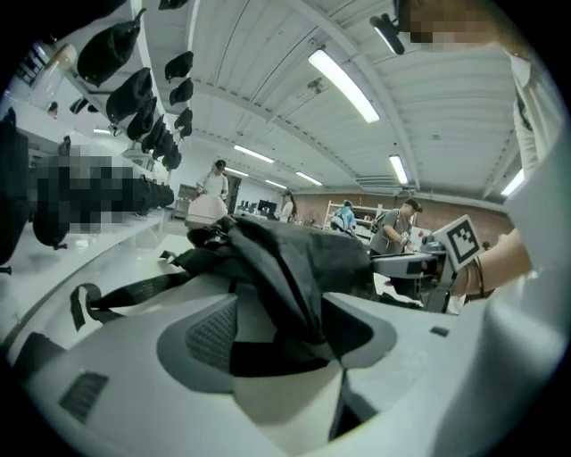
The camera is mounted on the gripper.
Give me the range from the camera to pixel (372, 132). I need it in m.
The depth is 1.97 m.
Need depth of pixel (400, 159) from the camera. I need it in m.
The camera is 1.90 m from pixel (400, 159).
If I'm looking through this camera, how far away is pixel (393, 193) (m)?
Approximately 3.39 m.
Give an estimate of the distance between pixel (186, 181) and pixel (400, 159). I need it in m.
approx 5.92 m
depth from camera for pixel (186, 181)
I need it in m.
Pixel (186, 181) sits about 3.91 m away.
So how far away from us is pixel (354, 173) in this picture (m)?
Pixel (354, 173) sits about 3.98 m away.
